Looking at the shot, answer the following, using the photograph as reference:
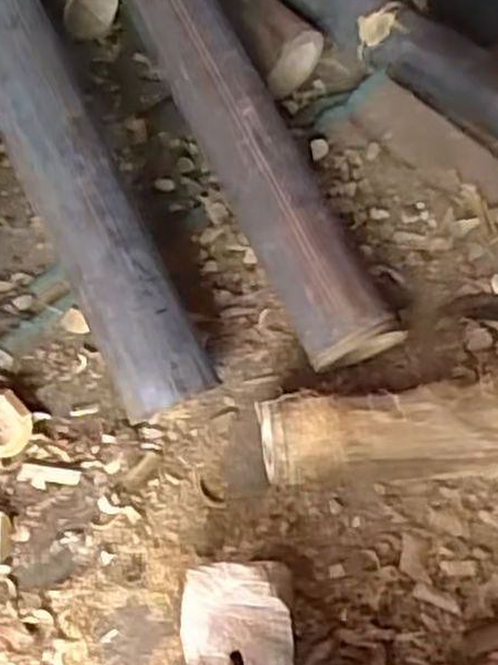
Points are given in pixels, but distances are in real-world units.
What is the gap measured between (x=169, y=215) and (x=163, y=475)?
0.247m

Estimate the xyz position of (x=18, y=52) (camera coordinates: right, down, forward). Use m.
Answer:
(-0.167, -0.203, 0.599)

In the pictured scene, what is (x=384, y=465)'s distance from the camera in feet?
1.928

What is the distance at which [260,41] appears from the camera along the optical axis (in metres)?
0.767

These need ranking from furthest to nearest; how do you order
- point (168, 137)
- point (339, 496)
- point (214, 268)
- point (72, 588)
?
point (168, 137) → point (214, 268) → point (339, 496) → point (72, 588)

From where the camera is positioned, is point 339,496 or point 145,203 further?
point 145,203

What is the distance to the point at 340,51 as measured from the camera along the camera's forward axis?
874mm

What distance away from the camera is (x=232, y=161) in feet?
2.183

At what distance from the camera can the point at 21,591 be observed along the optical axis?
551mm

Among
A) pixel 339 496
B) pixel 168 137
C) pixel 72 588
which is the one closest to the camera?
pixel 72 588

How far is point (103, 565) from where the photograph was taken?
0.569m

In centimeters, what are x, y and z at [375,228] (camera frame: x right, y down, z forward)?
(10.9, -9.1, 75.7)

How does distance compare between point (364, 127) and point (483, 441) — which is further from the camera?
point (364, 127)

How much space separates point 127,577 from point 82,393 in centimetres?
15.0

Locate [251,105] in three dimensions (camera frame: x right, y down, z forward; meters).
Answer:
(0.000, -0.176, 0.662)

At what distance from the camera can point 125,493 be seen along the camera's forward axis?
599mm

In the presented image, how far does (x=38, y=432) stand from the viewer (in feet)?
2.019

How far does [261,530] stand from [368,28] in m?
0.497

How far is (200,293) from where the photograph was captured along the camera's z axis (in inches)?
27.56

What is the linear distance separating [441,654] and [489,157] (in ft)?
1.507

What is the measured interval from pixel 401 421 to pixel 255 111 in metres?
0.262

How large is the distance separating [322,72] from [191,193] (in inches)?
8.04
